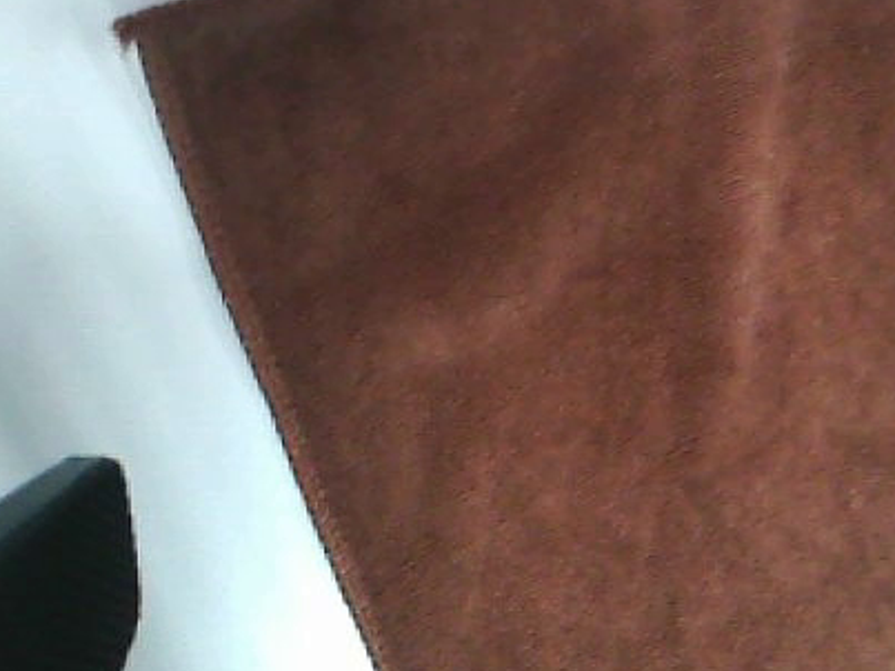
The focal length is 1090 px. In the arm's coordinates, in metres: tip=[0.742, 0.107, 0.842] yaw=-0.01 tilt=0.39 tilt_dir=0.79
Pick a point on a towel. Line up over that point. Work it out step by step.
Towel: at (738, 338)
Spot straight below the gripper: (392, 343)
Gap right in the picture ~ 0.083 m
Gap up in the picture ~ -0.002 m
Picture right, in the arm's axes = (cos(yaw), sin(yaw)) = (cos(-0.01), sin(-0.01)) = (1.000, -0.010)
Picture up, in the arm's axes = (-sin(yaw), cos(yaw)) = (0.010, 1.000)
Move = gap right * picture right + gap up * picture up = 0.083 * (1.000, -0.010) + (-0.002) * (0.010, 1.000) = (0.083, -0.003) m
Goal = tip + move = (0.742, 0.107) + (0.083, -0.003) = (0.825, 0.104) m
Length of the move = sqrt(0.083**2 + (-0.003)**2) = 0.083 m
Lined up to begin with (within 0.02 m)? 0.083 >= 0.02, so no
